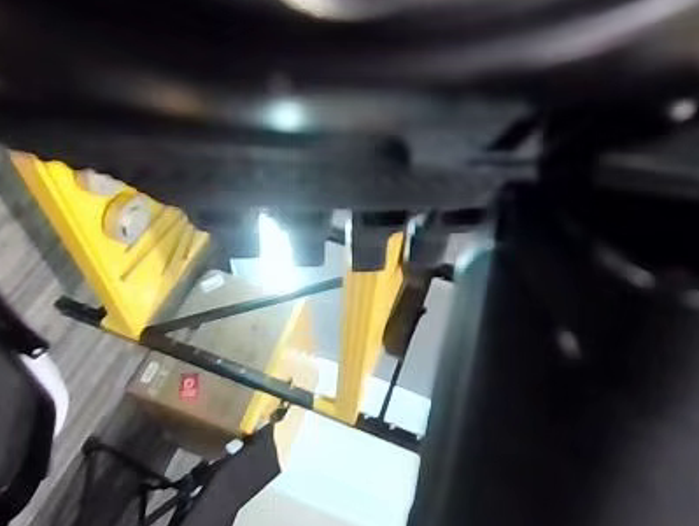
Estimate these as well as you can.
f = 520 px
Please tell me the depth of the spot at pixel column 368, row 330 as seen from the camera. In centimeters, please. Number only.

84.3

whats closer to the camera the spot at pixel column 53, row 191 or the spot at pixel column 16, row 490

spot at pixel column 16, row 490

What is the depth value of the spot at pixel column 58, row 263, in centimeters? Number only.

127.8

